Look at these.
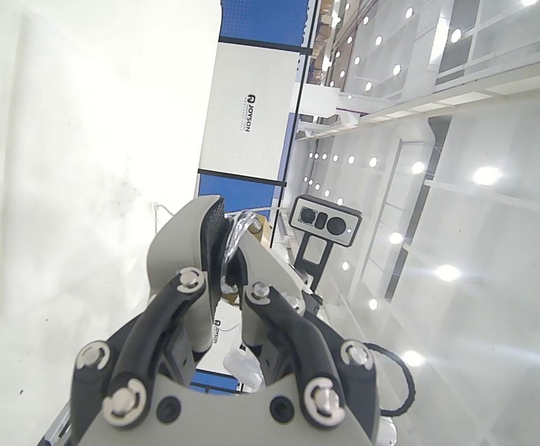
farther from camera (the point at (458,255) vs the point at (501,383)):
The point at (458,255).
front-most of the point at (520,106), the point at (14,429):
The point at (14,429).
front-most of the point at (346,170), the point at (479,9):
The point at (479,9).
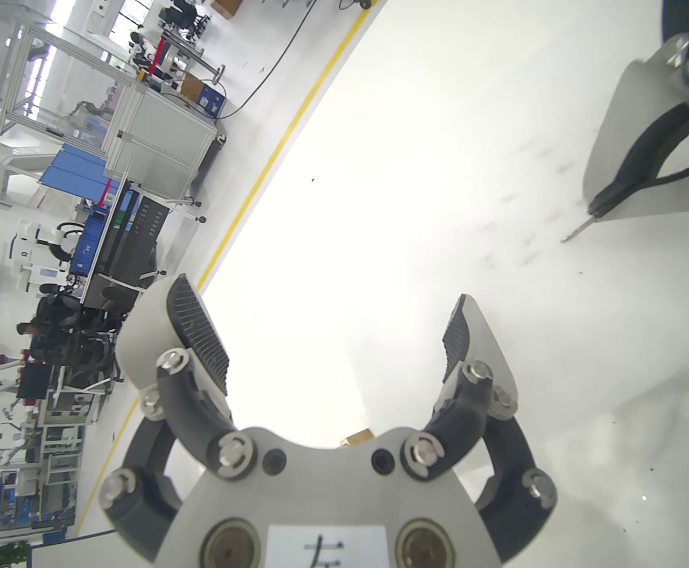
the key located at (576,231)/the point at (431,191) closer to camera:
The key located at (576,231).
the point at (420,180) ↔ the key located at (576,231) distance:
12 cm.
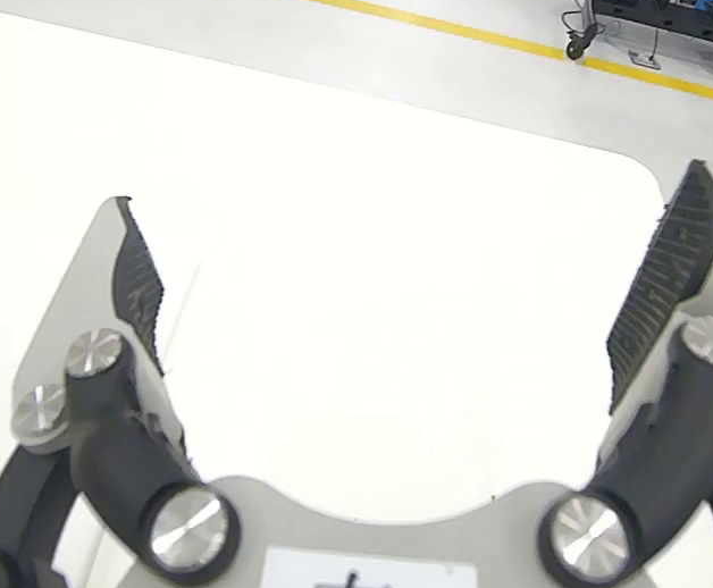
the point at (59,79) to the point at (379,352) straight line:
34 cm.
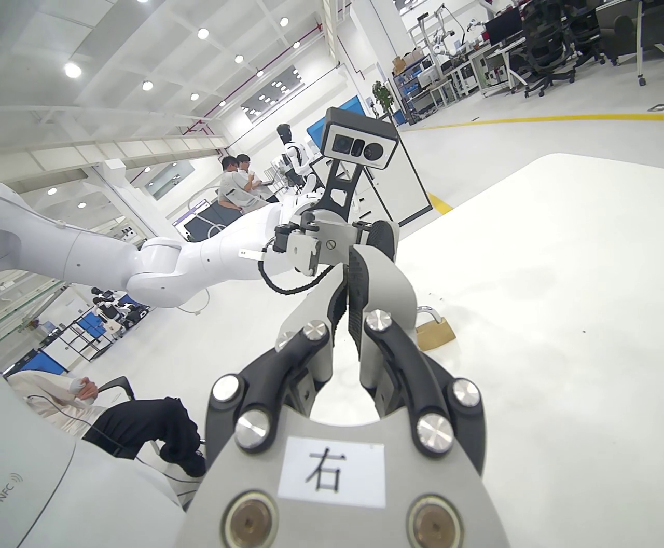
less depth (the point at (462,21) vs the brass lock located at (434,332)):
The brass lock located at (434,332).
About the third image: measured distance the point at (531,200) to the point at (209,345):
26 cm.
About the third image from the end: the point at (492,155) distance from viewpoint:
19 cm.
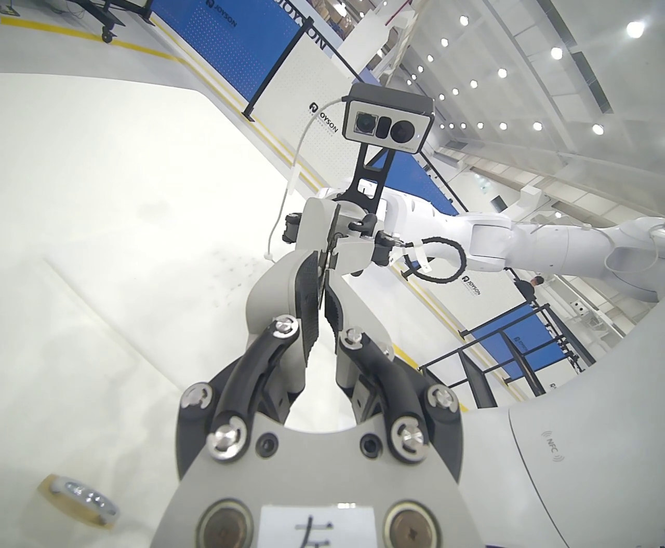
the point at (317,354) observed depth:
39 cm.
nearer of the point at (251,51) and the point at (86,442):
The point at (86,442).
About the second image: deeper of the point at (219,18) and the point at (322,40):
The point at (219,18).
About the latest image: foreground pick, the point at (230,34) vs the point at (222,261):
The point at (222,261).
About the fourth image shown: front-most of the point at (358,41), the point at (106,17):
The point at (106,17).
